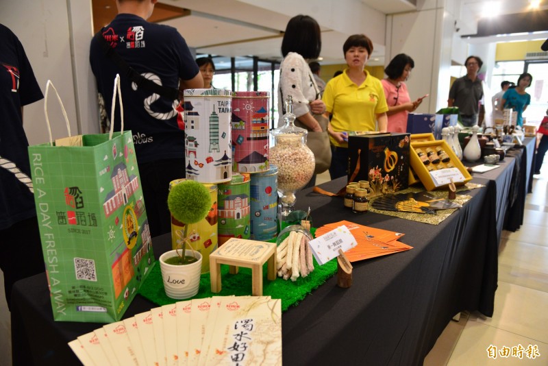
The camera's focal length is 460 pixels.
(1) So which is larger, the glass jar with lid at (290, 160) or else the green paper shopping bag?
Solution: the green paper shopping bag
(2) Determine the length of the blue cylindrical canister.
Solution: about 0.164 m
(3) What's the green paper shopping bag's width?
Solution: about 0.190 m
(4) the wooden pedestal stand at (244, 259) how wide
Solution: about 0.112 m
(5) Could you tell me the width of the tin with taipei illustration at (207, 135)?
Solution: about 0.085 m
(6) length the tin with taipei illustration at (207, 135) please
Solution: about 0.175 m
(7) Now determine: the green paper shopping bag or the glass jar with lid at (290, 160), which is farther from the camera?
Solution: the glass jar with lid
